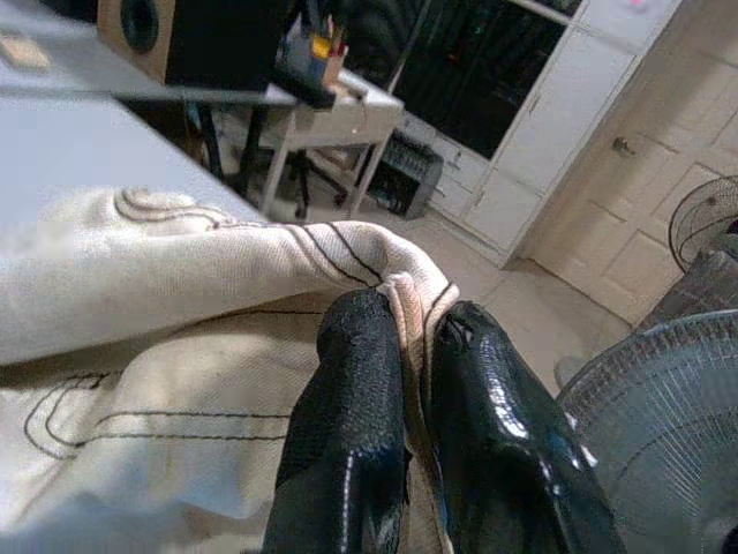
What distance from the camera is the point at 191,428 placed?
0.11m

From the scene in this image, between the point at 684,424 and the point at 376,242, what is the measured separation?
52.7 cm

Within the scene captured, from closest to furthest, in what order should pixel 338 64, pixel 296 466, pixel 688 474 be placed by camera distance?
pixel 296 466
pixel 688 474
pixel 338 64

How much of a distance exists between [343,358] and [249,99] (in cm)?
99.9

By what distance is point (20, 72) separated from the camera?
2.243 ft

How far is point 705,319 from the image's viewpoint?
1.658 feet

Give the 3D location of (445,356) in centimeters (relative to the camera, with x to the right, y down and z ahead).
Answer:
(1.2, 1.3, 7.8)

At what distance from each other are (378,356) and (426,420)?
1.8 cm

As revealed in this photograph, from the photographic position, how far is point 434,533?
0.08 meters

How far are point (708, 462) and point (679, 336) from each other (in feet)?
0.42

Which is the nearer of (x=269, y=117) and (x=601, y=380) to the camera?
(x=601, y=380)

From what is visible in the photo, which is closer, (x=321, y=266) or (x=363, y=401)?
(x=363, y=401)

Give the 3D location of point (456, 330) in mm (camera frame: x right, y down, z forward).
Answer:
(14, 9, 79)

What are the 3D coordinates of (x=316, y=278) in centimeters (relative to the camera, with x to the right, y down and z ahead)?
(-1.3, 0.0, 10.5)

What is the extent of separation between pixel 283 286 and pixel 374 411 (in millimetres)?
51

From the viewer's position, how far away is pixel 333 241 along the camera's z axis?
10.4cm

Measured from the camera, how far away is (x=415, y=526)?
8.4 cm

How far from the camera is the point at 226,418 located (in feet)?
0.37

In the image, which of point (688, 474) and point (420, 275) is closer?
point (420, 275)

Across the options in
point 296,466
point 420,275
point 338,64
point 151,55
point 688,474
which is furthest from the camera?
point 338,64

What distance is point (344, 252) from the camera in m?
0.10

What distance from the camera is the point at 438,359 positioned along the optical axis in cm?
8.0

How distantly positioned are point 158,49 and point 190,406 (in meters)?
0.89
